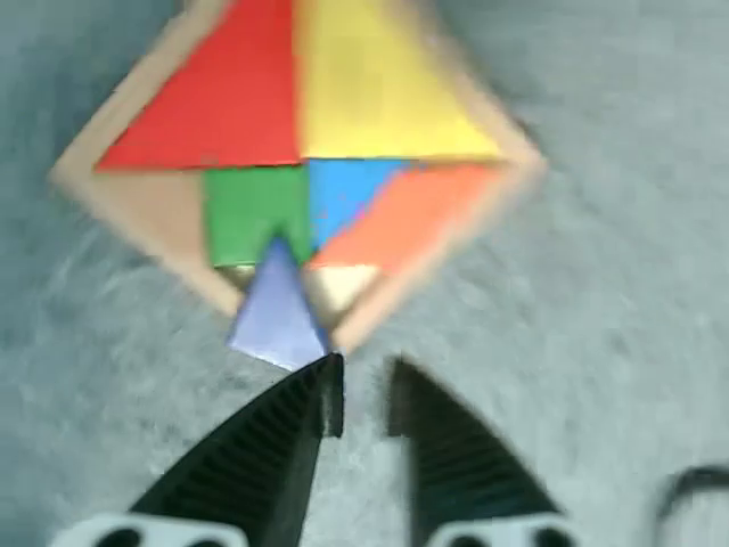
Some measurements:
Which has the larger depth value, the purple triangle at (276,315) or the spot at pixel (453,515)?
purple triangle at (276,315)
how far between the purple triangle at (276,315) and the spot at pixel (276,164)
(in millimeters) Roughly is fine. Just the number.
54
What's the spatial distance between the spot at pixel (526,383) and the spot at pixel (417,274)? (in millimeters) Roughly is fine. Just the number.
76
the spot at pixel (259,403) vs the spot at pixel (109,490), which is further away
spot at pixel (109,490)
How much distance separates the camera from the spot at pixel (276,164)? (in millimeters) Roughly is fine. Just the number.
175
